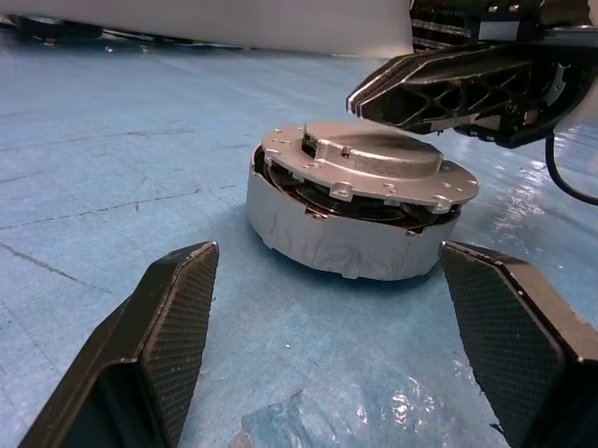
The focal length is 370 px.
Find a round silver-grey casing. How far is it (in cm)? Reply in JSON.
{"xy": [336, 241], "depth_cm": 13.3}
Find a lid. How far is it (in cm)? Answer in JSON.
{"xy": [374, 161], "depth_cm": 13.3}
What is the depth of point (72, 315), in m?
0.112
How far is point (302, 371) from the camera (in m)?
0.110
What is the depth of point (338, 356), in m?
0.117
